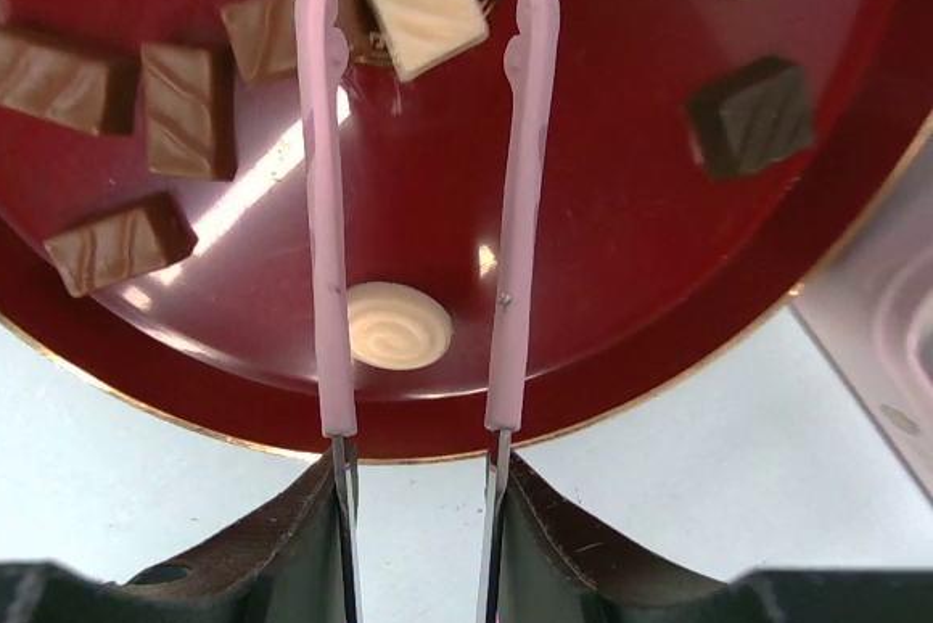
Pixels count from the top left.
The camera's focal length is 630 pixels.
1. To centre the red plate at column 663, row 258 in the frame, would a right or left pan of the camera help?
right
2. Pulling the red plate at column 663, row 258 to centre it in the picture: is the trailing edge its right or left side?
right
